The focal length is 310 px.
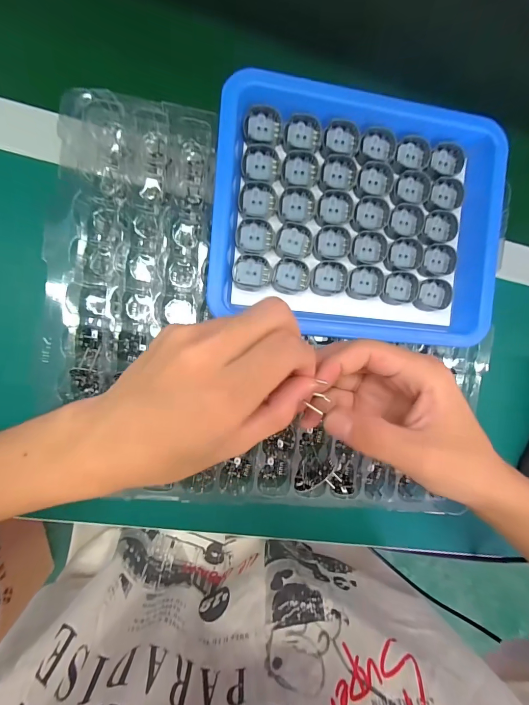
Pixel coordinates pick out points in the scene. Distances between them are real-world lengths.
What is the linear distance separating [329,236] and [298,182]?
0.153 ft

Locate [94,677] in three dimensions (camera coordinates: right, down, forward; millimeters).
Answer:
(-103, 196, 190)

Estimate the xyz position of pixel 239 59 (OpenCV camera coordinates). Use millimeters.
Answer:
(-86, -1003, 1075)

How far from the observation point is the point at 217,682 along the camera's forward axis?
0.204 m

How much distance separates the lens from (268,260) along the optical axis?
9.43 inches

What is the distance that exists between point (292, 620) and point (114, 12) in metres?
1.577

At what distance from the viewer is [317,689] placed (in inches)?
7.74

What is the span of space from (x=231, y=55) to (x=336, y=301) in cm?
130.1

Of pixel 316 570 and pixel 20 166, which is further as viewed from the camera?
pixel 20 166

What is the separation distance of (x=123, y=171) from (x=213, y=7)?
123.9cm

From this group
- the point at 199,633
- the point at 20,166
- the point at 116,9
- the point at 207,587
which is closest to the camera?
the point at 199,633

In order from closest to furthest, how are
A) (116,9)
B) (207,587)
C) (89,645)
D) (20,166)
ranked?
(89,645)
(207,587)
(20,166)
(116,9)

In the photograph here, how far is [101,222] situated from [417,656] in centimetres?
38.5

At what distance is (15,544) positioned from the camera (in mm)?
745

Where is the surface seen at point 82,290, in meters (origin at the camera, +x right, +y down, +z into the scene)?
(-0.145, -0.050, 0.250)

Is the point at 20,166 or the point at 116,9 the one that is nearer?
the point at 20,166

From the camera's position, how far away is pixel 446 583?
1.065 metres

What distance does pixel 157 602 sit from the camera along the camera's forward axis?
243mm

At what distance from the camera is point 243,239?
0.235 meters

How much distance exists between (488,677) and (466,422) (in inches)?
6.69

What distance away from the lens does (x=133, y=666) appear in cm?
19.0

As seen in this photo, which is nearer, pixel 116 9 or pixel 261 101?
pixel 261 101

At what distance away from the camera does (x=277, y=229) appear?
9.40 inches
